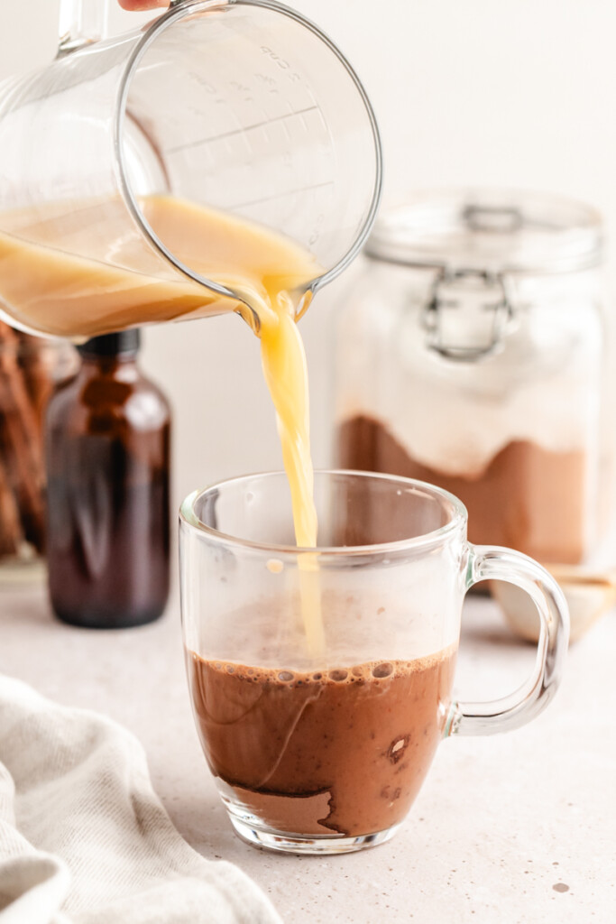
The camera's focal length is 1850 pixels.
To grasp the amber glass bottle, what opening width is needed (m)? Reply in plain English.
In reality, the amber glass bottle is 0.048 meters wide.
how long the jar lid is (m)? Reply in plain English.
Based on the photo, the length of the jar lid is estimated at 0.098 meters.
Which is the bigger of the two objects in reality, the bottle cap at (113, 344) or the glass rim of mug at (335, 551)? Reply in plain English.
By real-world size, the winner out of the bottle cap at (113, 344) and the glass rim of mug at (335, 551) is the glass rim of mug.
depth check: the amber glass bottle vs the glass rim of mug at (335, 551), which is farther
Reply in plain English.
Of the amber glass bottle and the glass rim of mug at (335, 551), the one sitting further away is the amber glass bottle.
